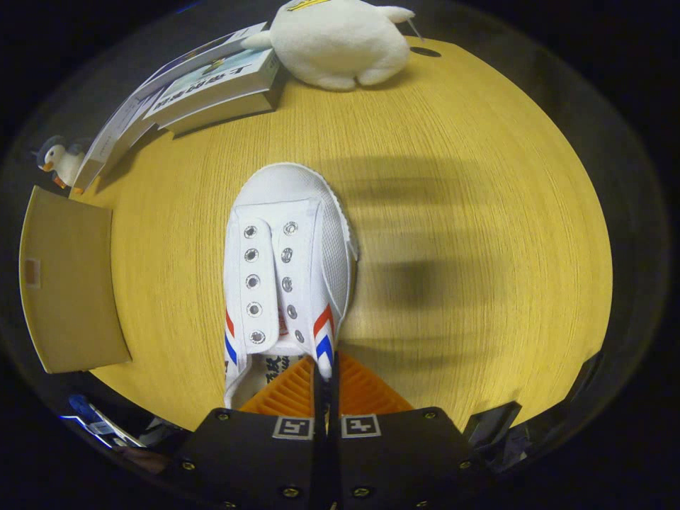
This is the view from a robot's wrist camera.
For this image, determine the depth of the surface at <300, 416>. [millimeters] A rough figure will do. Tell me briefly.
Looks like 72 millimetres.
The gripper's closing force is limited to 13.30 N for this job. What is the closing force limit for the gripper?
13.30 N
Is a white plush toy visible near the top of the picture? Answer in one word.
Yes
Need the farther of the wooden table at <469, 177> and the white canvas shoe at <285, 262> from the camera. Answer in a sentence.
That's the wooden table.
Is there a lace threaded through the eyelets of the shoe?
No, the eyelets are empty.
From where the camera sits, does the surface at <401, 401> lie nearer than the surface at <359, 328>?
yes
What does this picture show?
A wide-angle view from a gripper with orange fingers shows a white shoe with red and blue stripes on a wooden table, with books, a white plush toy and a small bird figure around it.
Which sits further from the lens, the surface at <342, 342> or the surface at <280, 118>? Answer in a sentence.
The surface at <280, 118> is the more distant one.
